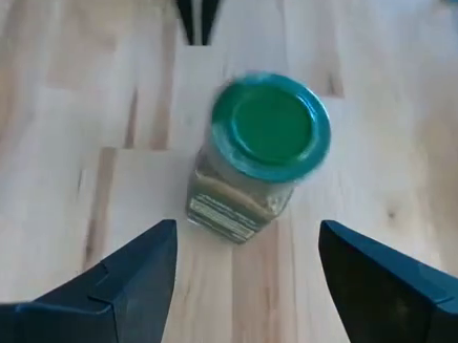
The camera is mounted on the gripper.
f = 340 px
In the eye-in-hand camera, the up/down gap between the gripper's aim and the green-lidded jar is 0.9 inches up.
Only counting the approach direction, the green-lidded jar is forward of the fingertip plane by 0.6 inches.
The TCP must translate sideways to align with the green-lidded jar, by 0.2 inches right.
